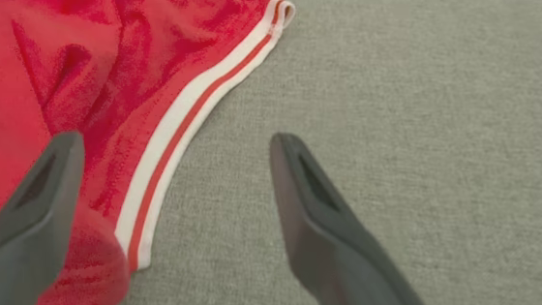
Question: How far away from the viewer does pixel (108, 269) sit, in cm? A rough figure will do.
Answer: 12 cm

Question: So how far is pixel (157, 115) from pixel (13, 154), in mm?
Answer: 75 mm

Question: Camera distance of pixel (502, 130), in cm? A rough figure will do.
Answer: 23 cm

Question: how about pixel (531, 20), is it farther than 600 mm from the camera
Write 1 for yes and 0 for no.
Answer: 0

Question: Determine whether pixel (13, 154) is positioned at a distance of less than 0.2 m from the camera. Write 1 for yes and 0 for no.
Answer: 1

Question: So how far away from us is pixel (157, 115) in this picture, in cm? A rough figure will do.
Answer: 19 cm

